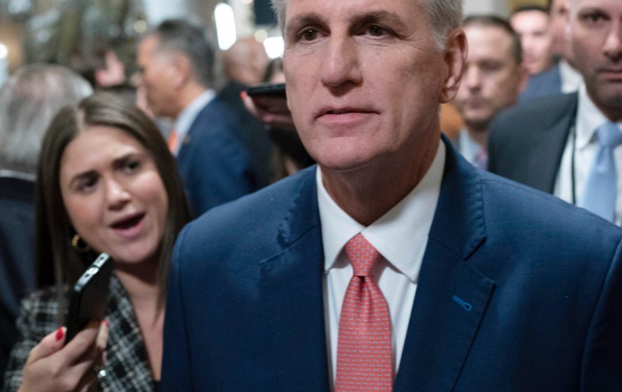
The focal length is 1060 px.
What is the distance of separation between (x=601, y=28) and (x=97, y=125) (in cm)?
126

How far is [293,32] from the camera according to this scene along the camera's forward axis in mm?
1605

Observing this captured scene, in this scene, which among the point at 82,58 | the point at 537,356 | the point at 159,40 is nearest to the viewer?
the point at 537,356

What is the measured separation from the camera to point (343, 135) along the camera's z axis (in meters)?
1.55

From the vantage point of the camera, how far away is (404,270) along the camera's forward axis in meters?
1.62

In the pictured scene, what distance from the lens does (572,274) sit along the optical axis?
1.54m

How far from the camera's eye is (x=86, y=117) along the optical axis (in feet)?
8.70

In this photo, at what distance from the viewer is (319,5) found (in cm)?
155

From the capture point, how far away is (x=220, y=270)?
1711mm

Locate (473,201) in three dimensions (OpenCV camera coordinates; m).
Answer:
(0.26, 0.01, 1.65)

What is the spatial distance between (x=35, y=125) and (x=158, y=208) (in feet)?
2.58

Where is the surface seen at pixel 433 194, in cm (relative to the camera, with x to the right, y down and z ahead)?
(19, 0, 167)

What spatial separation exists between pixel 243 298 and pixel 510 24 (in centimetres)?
312

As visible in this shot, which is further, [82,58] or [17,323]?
[82,58]

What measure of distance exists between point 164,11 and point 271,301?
36.4ft

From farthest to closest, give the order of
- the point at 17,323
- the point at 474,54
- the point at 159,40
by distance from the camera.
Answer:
the point at 159,40, the point at 474,54, the point at 17,323

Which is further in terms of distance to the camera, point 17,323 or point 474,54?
point 474,54

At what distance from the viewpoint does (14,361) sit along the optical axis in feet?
8.10

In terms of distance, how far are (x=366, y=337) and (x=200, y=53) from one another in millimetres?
3861

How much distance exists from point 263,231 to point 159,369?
856 millimetres

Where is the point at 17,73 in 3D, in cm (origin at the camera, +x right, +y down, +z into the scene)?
(-93, -39, 341)

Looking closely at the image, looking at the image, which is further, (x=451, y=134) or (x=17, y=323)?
(x=451, y=134)

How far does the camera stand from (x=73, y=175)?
8.62 feet
